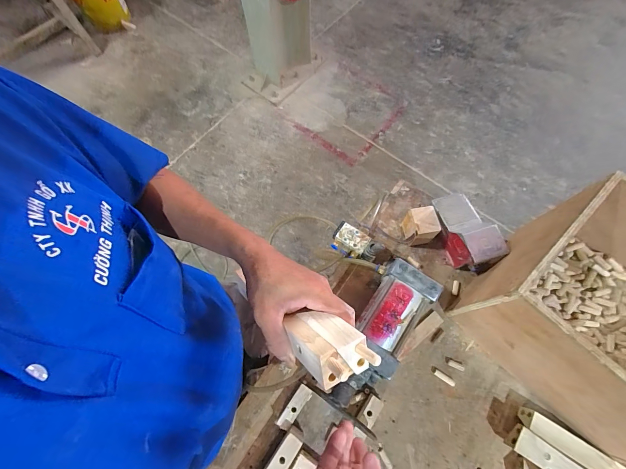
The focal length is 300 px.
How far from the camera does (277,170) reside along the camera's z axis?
1.641 m

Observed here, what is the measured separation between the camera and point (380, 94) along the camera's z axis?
72.18 inches

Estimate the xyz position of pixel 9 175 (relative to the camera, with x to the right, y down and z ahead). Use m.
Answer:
(-0.199, -0.039, 0.197)

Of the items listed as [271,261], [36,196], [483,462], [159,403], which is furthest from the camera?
[483,462]

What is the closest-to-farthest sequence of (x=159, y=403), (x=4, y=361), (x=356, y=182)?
1. (x=4, y=361)
2. (x=159, y=403)
3. (x=356, y=182)

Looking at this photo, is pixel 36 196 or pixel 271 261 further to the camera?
pixel 271 261

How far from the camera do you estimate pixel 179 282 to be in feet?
1.097

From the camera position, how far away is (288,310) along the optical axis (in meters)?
0.339

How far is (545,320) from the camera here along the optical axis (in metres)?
0.379

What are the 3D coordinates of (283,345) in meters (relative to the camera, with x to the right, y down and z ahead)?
(-0.033, 0.122, 0.330)

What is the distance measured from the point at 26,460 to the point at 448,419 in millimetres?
583

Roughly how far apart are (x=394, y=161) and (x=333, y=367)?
1571 mm

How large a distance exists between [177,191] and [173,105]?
5.628 ft

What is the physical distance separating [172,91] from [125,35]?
1.857 ft

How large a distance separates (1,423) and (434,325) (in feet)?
1.952

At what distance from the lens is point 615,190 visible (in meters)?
0.453

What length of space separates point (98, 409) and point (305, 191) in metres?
1.434

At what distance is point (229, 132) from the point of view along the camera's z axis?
5.710ft

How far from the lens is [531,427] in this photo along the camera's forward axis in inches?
19.62

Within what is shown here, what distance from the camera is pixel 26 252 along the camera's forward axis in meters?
0.183

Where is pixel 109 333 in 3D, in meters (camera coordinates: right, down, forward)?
(-0.152, 0.074, 0.224)

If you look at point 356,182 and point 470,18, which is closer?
point 356,182

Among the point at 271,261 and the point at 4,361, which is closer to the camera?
the point at 4,361
